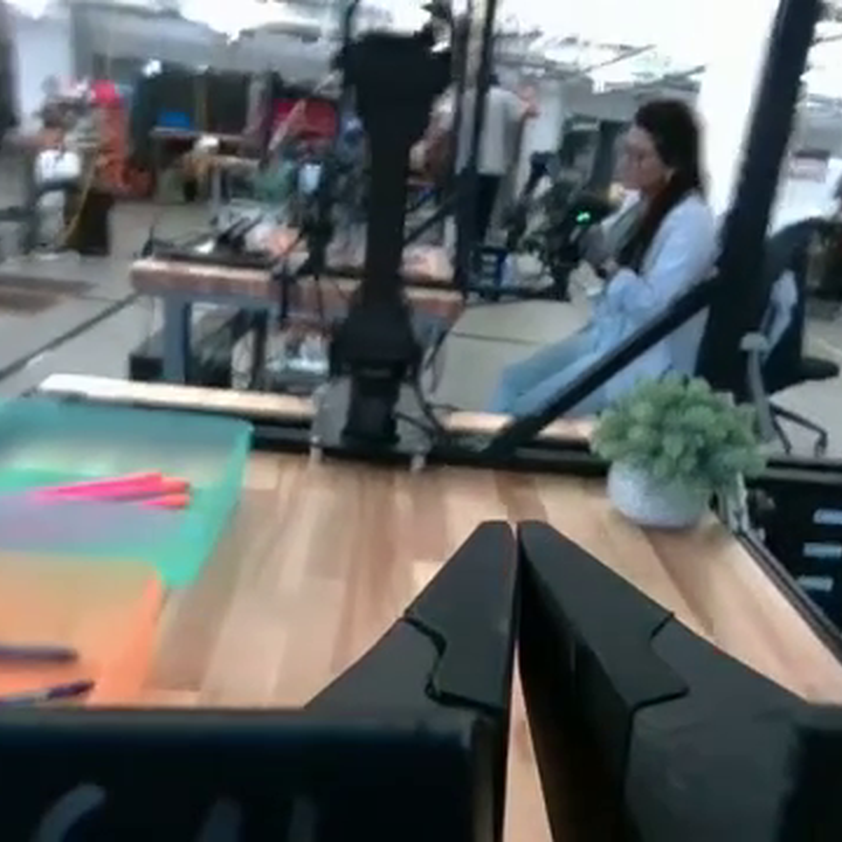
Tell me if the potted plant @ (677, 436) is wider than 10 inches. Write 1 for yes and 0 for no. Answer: 0
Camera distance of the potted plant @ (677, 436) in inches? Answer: Approx. 27.0 inches
